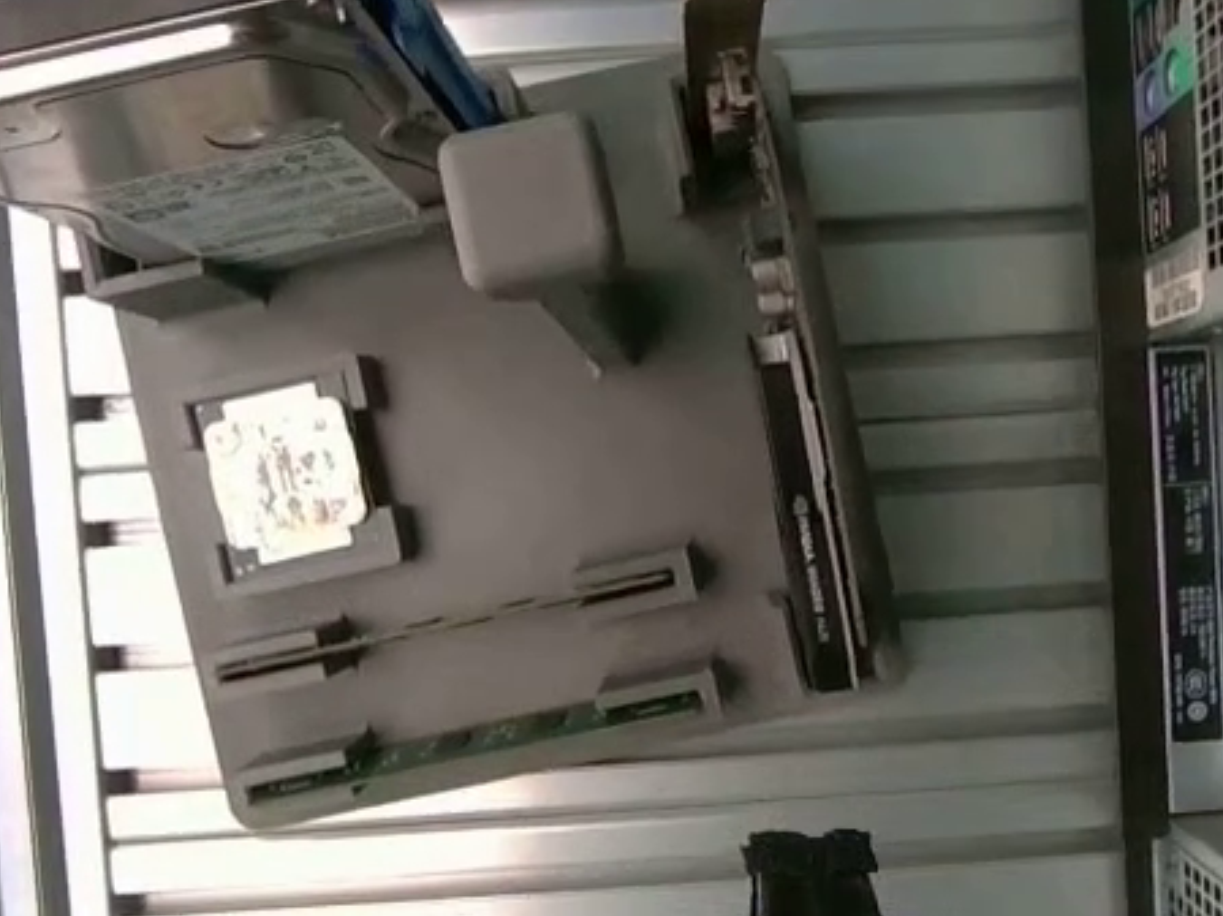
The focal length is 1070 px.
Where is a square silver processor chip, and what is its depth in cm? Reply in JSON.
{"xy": [278, 449], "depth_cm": 31.5}
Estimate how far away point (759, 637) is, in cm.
32.9
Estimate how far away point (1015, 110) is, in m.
0.334
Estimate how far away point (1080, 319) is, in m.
0.336
